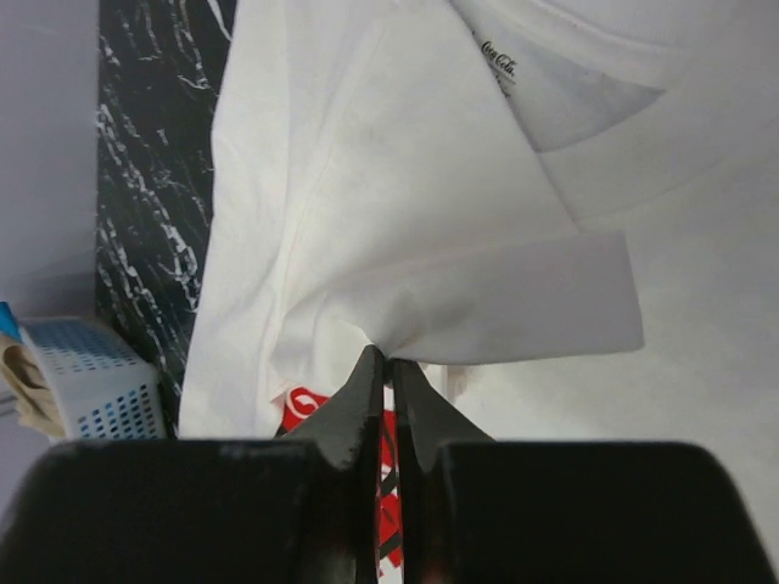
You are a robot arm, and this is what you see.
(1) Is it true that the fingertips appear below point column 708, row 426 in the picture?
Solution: no
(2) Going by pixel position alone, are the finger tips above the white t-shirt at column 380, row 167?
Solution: no
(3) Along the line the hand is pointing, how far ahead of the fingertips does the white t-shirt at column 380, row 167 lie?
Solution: around 3.6 inches
